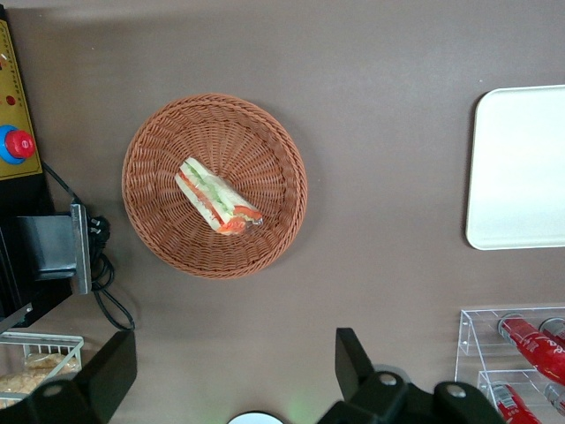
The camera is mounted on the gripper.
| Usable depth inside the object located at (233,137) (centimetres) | 4 centimetres |
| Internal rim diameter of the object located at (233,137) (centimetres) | 27 centimetres |
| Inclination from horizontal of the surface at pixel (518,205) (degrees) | 1 degree |
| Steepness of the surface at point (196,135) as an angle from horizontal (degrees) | 2 degrees |
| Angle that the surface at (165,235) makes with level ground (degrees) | 52 degrees |
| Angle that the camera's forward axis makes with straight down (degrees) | 14 degrees |
